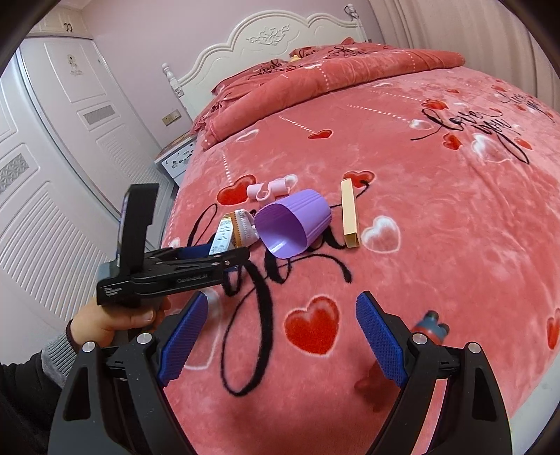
[INFO] extra camera distance point (251, 342) compared to point (300, 406): 59 millimeters
[INFO] point (447, 161) depth estimate: 252 millimeters
[INFO] point (300, 406) ↔ point (244, 365) distance: 69 millimeters
[INFO] distance from camera to point (453, 293): 146 millimeters
[INFO] point (211, 209) ↔ point (330, 411) distance: 378 millimeters
[INFO] point (211, 209) depth: 404 millimeters
[INFO] greater camera distance (point (330, 411), point (244, 365)): Point (244, 365)
